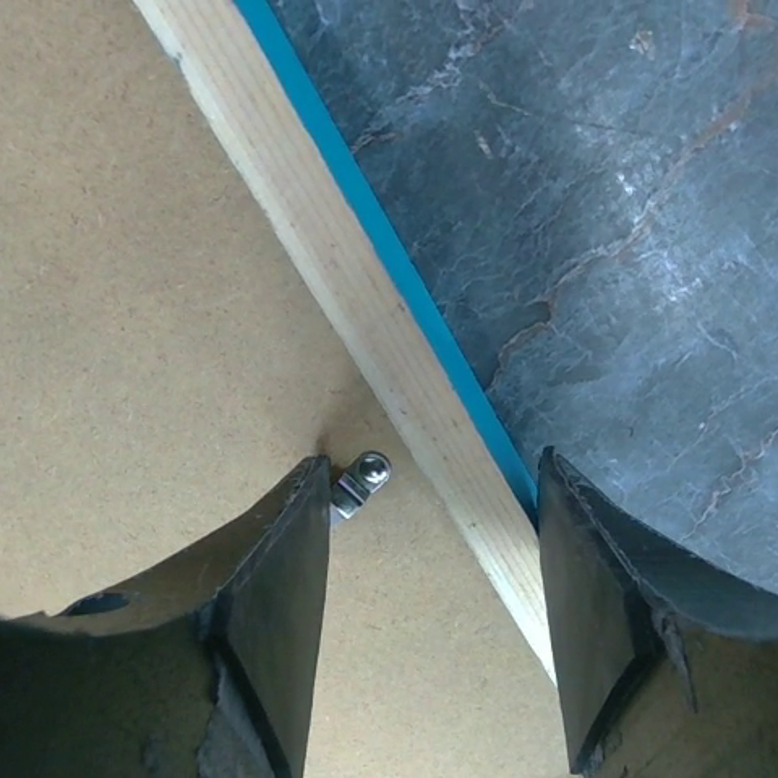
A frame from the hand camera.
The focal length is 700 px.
How much do the fingers need to go left or right to get in line with the small metal clip at pixel (363, 477)? [m]
0.016 metres left.

